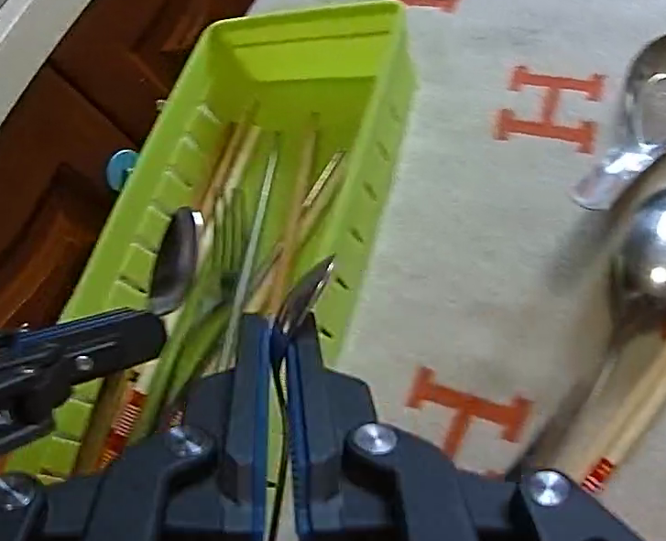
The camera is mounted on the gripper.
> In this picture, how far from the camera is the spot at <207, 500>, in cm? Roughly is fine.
Roughly 8 centimeters from the viewpoint.
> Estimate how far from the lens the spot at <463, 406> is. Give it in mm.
About 200 millimeters.
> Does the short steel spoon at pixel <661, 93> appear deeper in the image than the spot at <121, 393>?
No
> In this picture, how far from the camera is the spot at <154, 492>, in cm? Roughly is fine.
I'd say 7 centimeters.
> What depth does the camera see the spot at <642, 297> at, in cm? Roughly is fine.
18 centimeters.
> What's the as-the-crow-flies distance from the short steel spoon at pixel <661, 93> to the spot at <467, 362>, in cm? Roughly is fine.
I'd say 14 centimeters.
